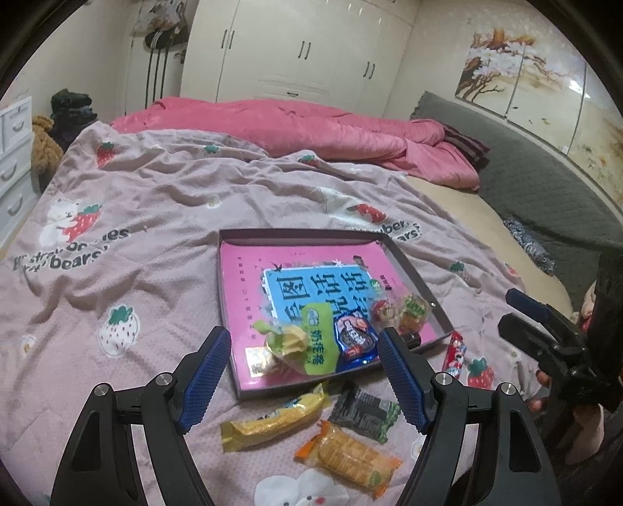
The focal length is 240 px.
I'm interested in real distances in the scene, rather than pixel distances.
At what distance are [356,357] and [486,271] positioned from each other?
0.455 metres

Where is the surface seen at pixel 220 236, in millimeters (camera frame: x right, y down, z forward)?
(-120, -41, 318)

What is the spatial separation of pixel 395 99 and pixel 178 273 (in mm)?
3103

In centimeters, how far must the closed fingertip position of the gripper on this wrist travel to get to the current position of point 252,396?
11.4

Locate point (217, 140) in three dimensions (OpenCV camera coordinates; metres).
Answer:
(-0.228, -0.321, 0.523)

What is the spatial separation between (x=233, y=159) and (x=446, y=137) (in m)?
1.582

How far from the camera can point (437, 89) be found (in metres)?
1.651

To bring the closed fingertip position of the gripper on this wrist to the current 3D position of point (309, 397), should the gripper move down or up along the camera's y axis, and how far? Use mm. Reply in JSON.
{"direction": "down", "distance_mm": 87}

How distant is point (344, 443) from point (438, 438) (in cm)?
16.8

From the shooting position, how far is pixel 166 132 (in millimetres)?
467

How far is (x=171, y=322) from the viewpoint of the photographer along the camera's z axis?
23.5 centimetres

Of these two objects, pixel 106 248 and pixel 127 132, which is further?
pixel 127 132

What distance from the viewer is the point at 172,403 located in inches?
2.51

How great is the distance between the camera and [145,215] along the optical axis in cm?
31.4

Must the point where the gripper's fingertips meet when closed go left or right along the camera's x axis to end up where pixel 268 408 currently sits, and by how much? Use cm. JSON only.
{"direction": "left", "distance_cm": 3.6}

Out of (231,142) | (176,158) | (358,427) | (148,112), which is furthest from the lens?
(148,112)

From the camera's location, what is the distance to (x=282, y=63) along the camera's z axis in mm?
1802

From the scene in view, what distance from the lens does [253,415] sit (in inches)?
7.46

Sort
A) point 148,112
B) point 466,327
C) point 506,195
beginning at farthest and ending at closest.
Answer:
point 506,195, point 148,112, point 466,327

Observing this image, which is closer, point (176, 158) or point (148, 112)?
point (176, 158)

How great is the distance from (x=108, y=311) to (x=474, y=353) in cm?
50.2

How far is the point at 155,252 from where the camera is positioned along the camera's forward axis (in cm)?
28.1

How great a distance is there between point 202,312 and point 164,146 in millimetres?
440

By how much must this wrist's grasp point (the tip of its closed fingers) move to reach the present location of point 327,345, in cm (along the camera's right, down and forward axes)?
(2.2, 4.6, 10.6)

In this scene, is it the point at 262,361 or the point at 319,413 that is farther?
the point at 262,361

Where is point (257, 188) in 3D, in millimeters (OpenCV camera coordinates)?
(-97, -156, 457)

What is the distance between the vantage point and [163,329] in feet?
0.740
